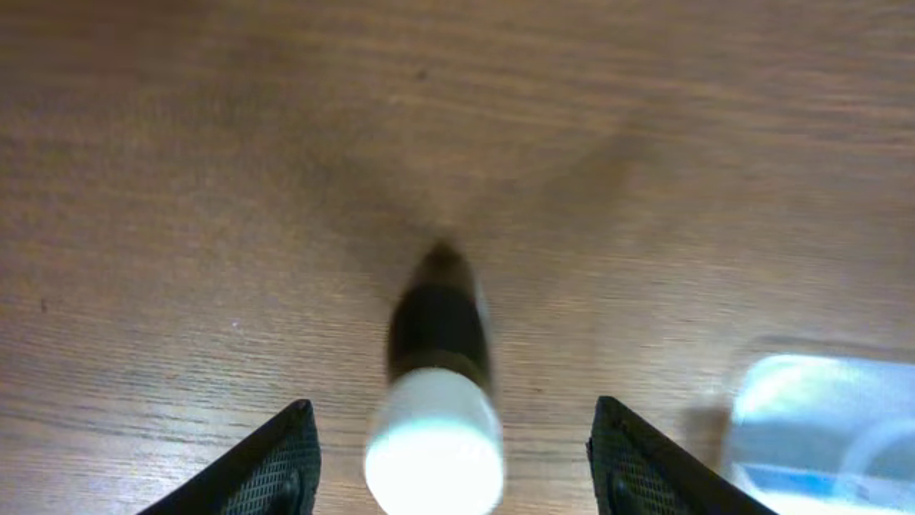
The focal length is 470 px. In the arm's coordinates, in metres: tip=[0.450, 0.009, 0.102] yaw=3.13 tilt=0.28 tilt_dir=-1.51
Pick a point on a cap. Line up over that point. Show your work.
Cap: at (433, 447)
Where the gripper would land: (454, 414)
Offset right in the picture ~ -0.005 m
Offset up in the picture ~ -0.006 m
Picture right, in the arm's axes = (cos(yaw), sin(yaw)) = (cos(3.13), sin(3.13)) = (-1.000, 0.012)
Picture up, in the arm's axes = (-sin(yaw), cos(yaw)) = (-0.012, -1.000)
Move = offset right * picture right + offset up * picture up = -0.005 * (-1.000, 0.012) + (-0.006) * (-0.012, -1.000) = (0.005, 0.006) m
Goal = tip + move = (0.450, 0.009) + (0.005, 0.006) = (0.455, 0.015) m
Length of the move = sqrt(0.005**2 + 0.006**2) = 0.008 m
Lined up before moving (within 0.02 m)? 0.008 < 0.02, so yes
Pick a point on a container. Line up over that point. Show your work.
Container: at (829, 428)
Where the gripper would land: (454, 414)
Offset right in the picture ~ 0.176 m
Offset up in the picture ~ -0.066 m
Picture right, in the arm's axes = (cos(yaw), sin(yaw)) = (cos(3.13), sin(3.13)) = (-1.000, 0.012)
Picture up, in the arm's axes = (-sin(yaw), cos(yaw)) = (-0.012, -1.000)
Move = offset right * picture right + offset up * picture up = 0.176 * (-1.000, 0.012) + (-0.066) * (-0.012, -1.000) = (-0.175, 0.068) m
Goal = tip + move = (0.450, 0.009) + (-0.175, 0.068) = (0.275, 0.077) m
Length of the move = sqrt((-0.175)**2 + 0.068**2) = 0.188 m
Lined up before moving (within 0.02 m)? 0.188 >= 0.02, so no
